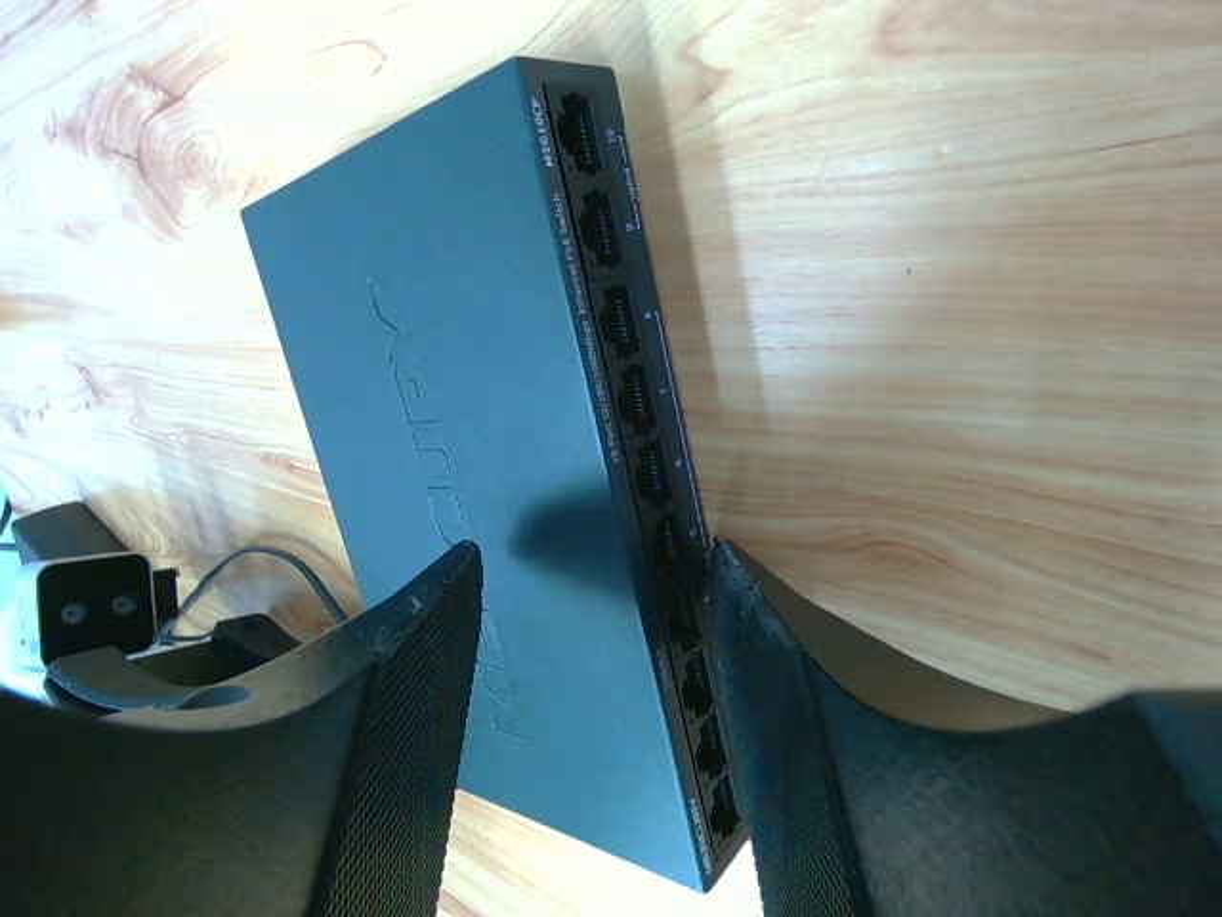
(1) Point to the switch, then give the depth in cm.
Solution: (x=457, y=442), 15.1 centimetres
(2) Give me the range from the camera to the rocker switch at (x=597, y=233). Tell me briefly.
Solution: The camera can't see the rocker switch from here.
